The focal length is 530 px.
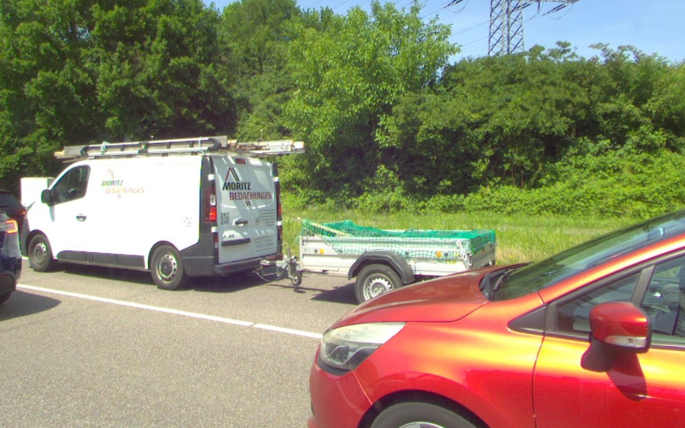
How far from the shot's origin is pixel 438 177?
61.5 ft

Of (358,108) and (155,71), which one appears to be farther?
(155,71)

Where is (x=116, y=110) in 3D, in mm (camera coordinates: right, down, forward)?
(-10266, -4517, 23072)

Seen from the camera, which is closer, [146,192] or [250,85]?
[146,192]

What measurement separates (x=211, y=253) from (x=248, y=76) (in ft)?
89.2

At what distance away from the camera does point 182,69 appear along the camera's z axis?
23.0 m

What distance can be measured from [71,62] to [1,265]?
63.7ft

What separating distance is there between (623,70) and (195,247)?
53.8 feet

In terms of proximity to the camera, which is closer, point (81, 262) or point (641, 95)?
point (81, 262)

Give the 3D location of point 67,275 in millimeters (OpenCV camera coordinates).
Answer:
(-4662, 997, 8678)

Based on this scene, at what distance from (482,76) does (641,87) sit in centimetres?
506

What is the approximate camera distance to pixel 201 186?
7243 mm

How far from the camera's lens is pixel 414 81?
19144 mm

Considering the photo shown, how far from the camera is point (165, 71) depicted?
2201 cm

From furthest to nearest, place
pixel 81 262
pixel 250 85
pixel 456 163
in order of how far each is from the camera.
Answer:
pixel 250 85, pixel 456 163, pixel 81 262

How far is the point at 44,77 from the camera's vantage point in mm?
21385

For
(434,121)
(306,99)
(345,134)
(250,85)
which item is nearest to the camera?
(434,121)

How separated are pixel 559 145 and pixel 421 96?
5.33 metres

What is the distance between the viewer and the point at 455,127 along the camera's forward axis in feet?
56.9

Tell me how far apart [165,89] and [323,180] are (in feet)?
26.2

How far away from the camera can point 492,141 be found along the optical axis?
18.5m

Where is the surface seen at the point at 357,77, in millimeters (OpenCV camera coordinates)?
(520, -4608, 18510)

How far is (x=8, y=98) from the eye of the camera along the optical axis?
2435 centimetres
